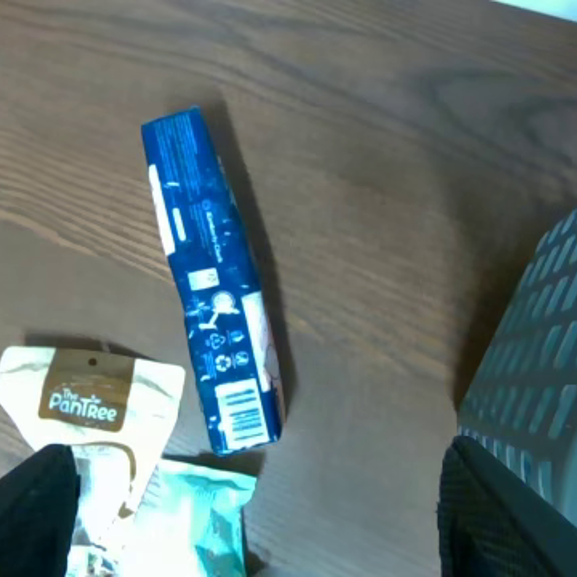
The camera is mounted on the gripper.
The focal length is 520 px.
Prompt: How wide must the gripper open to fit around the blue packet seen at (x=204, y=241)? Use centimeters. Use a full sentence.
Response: To fit around the blue packet seen at (x=204, y=241), the fingers should spread 6.1 centimeters.

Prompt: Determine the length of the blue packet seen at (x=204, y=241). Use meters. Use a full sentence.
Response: Measured end to end, the blue packet seen at (x=204, y=241) is approximately 0.261 meters.

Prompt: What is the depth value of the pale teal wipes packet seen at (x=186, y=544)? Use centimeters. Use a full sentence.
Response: The pale teal wipes packet seen at (x=186, y=544) is at a depth of 39.3 centimeters.

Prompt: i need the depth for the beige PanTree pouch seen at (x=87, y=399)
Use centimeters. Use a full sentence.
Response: Measured from the camera, the beige PanTree pouch seen at (x=87, y=399) is 42.4 centimeters away.

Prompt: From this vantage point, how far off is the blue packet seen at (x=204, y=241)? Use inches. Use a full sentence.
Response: The blue packet seen at (x=204, y=241) appears at a camera distance of 15.9 inches.

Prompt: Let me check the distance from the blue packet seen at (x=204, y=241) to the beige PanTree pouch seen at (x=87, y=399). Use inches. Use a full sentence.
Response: distance from the blue packet seen at (x=204, y=241) to the beige PanTree pouch seen at (x=87, y=399) is roughly 6.3 inches

